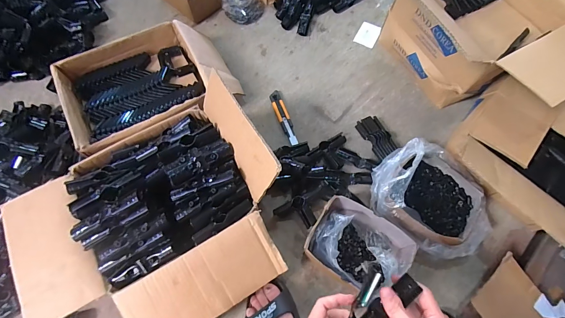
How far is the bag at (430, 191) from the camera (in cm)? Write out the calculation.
Edge pixels: (382, 158), (484, 239)
True size ≈ 30.2 cm
Size in pixels = √((484 - 382)² + (239 - 158)²) = 130 px
Focal length ≈ 300 px
Depth = focal length × true size / size in pixels = 300 × 30.2 / 130 = 69.7 cm
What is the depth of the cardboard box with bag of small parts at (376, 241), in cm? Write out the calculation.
Edge pixels: (319, 217), (406, 272)
True size ≈ 22.9 cm
Size in pixels = √((406 - 319)² + (272 - 217)²) = 103 px
Depth = focal length × true size / size in pixels = 300 × 22.9 / 103 = 66.7 cm
